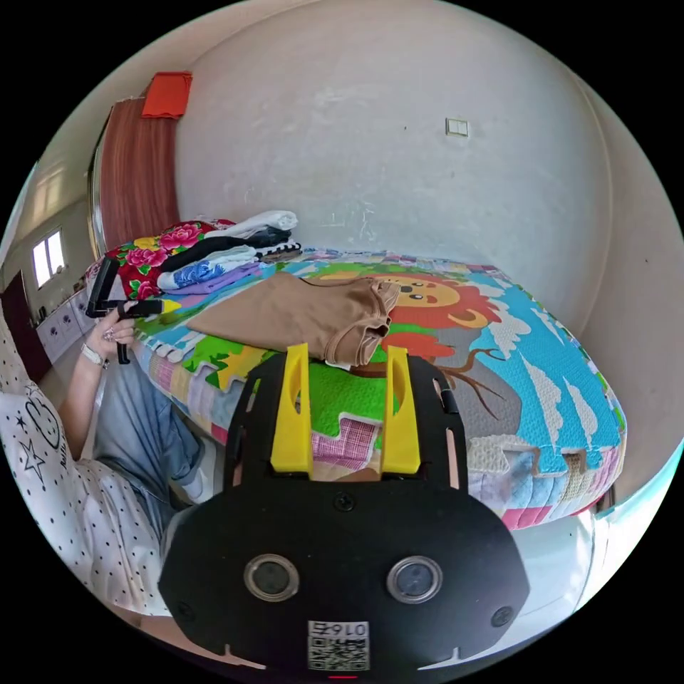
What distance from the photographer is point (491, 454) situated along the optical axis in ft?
0.596

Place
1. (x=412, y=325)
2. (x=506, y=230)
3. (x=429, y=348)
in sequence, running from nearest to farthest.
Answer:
(x=429, y=348) → (x=412, y=325) → (x=506, y=230)

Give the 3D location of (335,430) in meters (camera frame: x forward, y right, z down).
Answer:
(0.236, -0.010, 0.102)

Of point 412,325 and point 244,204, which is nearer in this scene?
point 412,325

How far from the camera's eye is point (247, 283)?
2.769 ft

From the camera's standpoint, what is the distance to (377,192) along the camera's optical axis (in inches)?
42.22

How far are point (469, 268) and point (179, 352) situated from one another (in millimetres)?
1292

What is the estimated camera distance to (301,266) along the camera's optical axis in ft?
3.306

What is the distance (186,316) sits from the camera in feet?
1.894

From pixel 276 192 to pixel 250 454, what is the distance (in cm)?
180.3

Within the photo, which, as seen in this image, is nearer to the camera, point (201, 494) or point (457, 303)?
point (457, 303)

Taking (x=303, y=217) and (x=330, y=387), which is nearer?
(x=330, y=387)

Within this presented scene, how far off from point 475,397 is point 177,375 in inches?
23.95

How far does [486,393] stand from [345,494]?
297 mm

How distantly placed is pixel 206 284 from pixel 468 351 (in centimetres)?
99.1

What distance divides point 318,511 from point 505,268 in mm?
1623

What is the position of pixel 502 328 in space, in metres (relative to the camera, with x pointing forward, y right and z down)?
(0.386, 0.377, -0.048)

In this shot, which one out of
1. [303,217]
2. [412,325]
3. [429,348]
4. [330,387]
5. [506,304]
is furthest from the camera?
[303,217]

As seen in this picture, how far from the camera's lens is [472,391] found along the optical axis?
0.258m

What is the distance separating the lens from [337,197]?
46.03 inches

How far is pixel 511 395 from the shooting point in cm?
23.9

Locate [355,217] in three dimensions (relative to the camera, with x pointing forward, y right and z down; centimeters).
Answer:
(122.3, 8.5, -90.7)

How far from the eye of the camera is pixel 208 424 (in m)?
0.328
